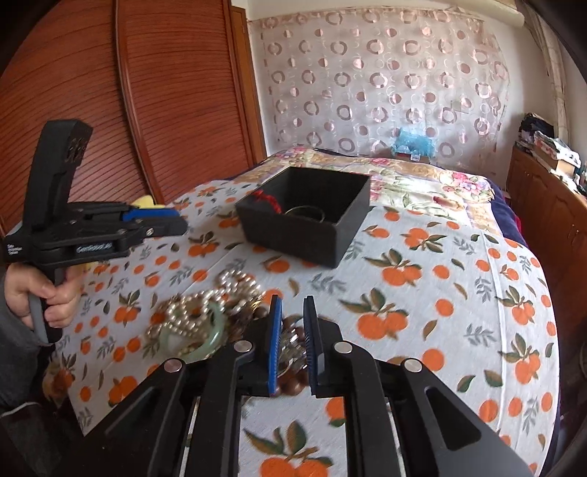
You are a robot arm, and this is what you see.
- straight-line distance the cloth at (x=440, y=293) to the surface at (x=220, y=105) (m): 1.30
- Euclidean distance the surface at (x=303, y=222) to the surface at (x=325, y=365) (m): 0.16
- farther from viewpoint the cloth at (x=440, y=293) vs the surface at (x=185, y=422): cloth at (x=440, y=293)
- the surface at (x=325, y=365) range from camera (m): 0.07
